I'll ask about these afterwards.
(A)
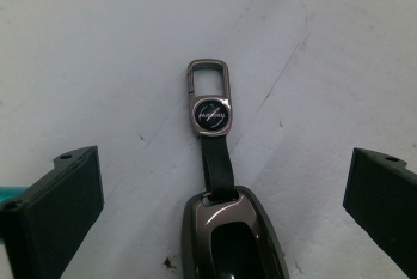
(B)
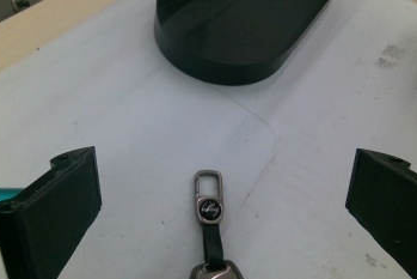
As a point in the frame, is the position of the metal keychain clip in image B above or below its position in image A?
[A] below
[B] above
[A]

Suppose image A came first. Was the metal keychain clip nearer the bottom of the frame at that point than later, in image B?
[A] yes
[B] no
[B]

